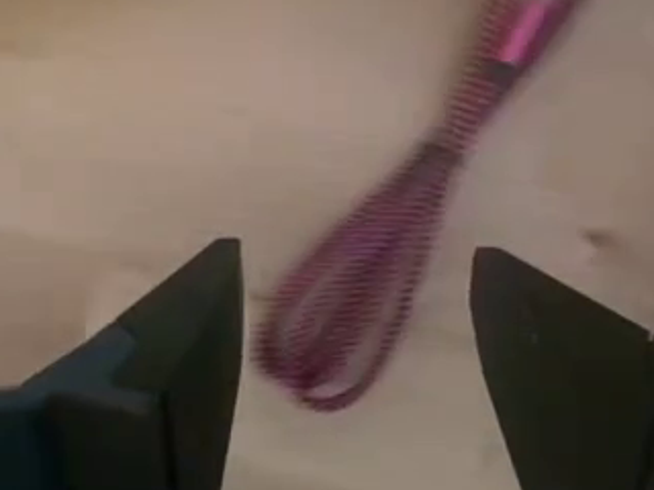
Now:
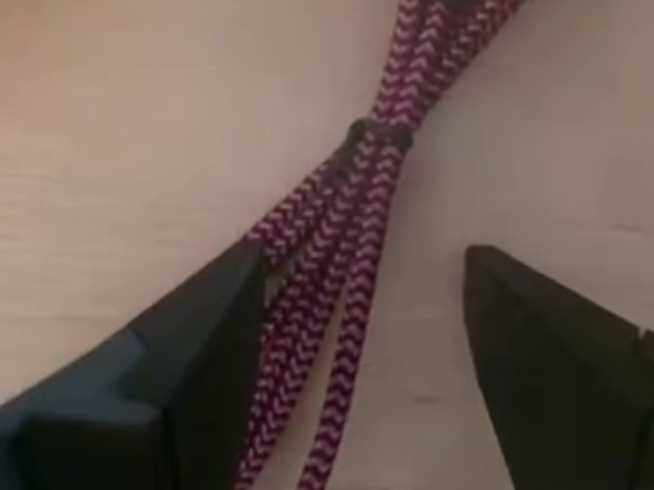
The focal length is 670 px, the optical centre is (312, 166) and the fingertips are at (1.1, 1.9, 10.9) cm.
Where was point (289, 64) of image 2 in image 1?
[375, 57]
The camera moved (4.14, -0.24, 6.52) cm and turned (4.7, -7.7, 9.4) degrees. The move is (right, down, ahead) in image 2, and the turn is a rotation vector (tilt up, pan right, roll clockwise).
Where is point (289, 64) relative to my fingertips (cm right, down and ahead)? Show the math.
Match in image 1: (375, 57)
Lens distortion: small
Corrected for the turn = (375, 57) rotated by (-4.7, 7.7, -9.4) degrees = (452, 95)
Disparity in x = 452 - 289 = 163 px
Pixels from centre = 452 - 312 = 140 px
Depth = (focal length · move right - pixels from centre · move ahead) / disparity = (670 · 4.14 - 140 · 6.52) / 163 = (2773.8 - 912.8) / 163 = 1861 / 163 = 11.4 cm
Right of the camera = (x - centre x) · depth / focal length = (289 - 312) · 11.4 / 670 = -0.4 cm
Down from the camera = (y - centre y) · depth / focal length = (64 - 166) · 11.4 / 670 = -1.7 cm
From the fingertips = (right, down, depth) - fingertips = (-0.4, -1.7, 11.4) - (1.1, 1.9, 10.9) = (-1.5, -3.6, 0.5) cm
Is that point where the fingertips would close? no
